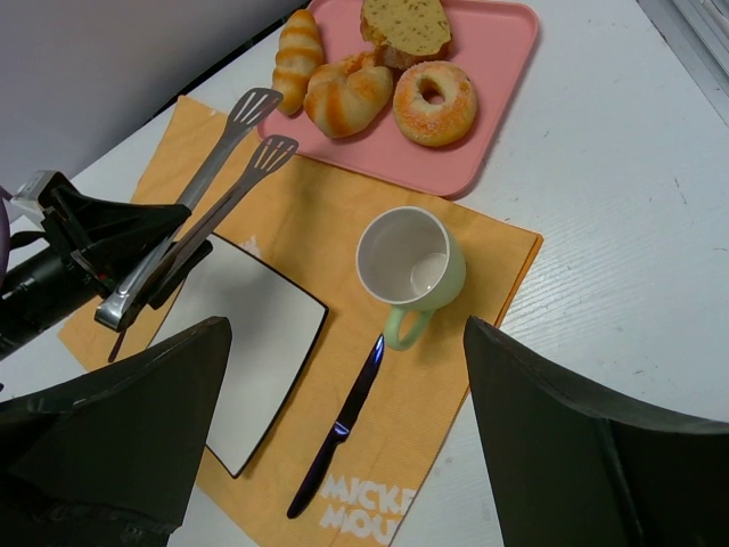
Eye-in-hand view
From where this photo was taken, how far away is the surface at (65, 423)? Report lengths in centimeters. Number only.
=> 7
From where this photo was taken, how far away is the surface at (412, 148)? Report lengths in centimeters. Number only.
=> 49
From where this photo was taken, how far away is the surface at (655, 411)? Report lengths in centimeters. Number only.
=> 8
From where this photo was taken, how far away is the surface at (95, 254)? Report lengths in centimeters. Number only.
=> 35
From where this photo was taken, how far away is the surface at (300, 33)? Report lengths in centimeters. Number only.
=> 54
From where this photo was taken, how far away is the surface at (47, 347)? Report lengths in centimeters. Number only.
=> 70
